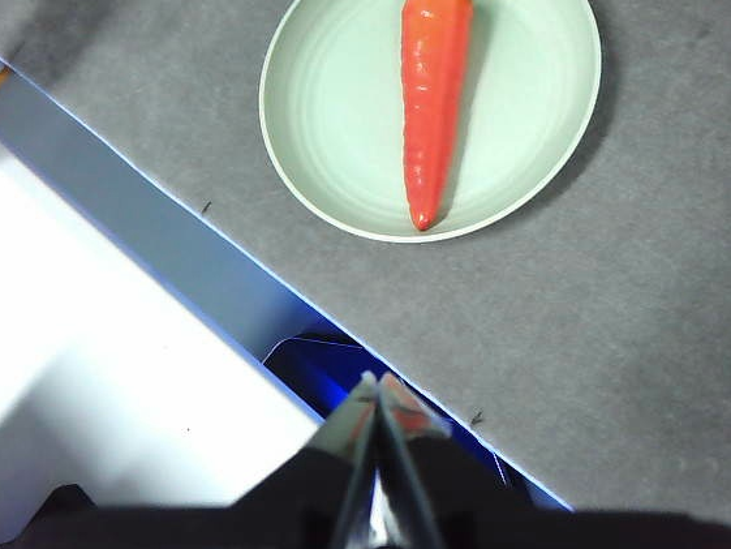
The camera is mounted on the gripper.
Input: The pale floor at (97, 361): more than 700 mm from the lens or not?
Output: no
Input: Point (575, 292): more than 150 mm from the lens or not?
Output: yes
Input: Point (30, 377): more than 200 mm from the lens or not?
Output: yes
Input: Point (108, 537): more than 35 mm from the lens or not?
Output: yes
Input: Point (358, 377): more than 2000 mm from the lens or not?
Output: no
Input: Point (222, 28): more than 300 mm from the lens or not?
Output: yes
